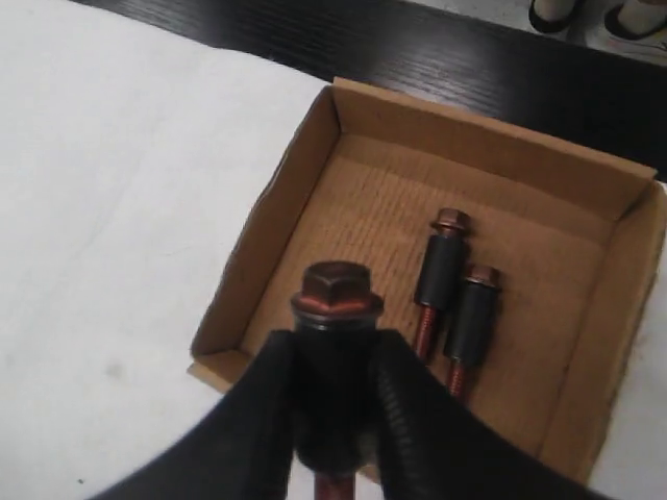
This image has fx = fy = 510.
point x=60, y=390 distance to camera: 26.8 cm
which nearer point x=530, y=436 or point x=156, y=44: point x=530, y=436
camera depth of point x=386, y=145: 26.7 cm
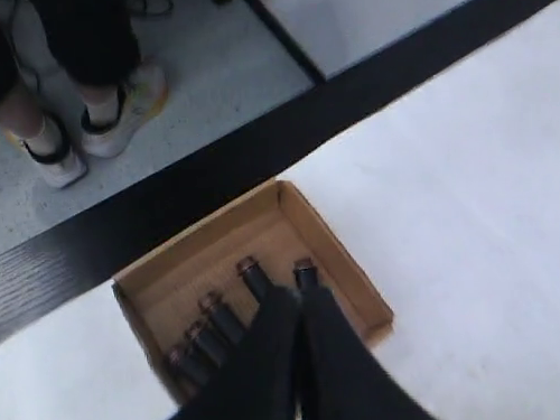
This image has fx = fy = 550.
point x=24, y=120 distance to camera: 104.2 cm
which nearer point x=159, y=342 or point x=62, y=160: point x=159, y=342
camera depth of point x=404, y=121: 52.7 cm
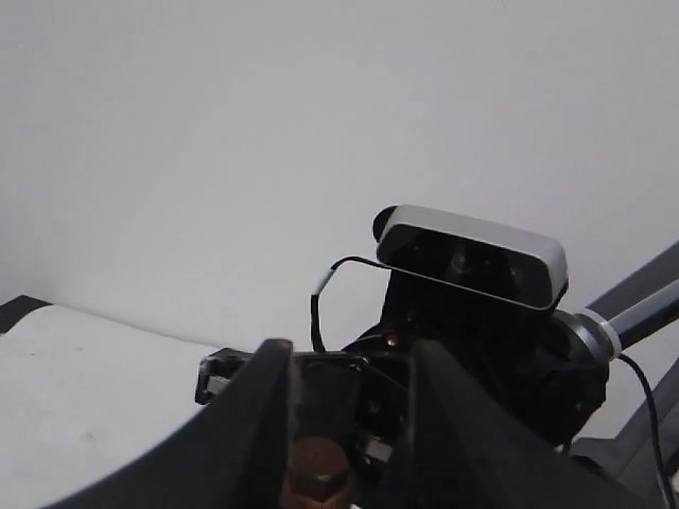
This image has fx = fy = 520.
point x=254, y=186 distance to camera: 59.2 cm
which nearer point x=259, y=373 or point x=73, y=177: point x=259, y=373
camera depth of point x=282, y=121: 56.1 cm
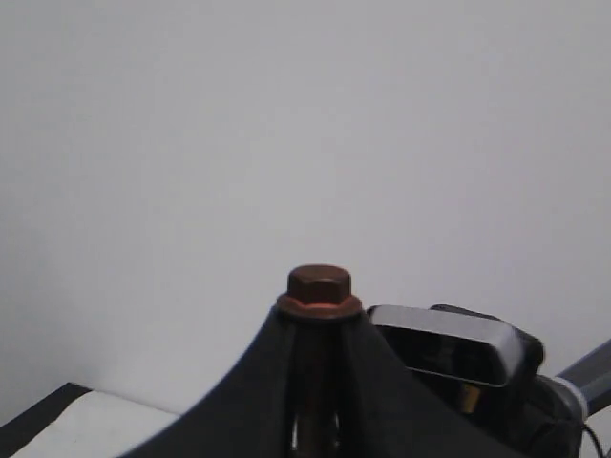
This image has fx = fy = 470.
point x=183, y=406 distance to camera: 71.7 cm
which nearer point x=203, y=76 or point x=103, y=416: point x=203, y=76
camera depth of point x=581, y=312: 57.6 cm
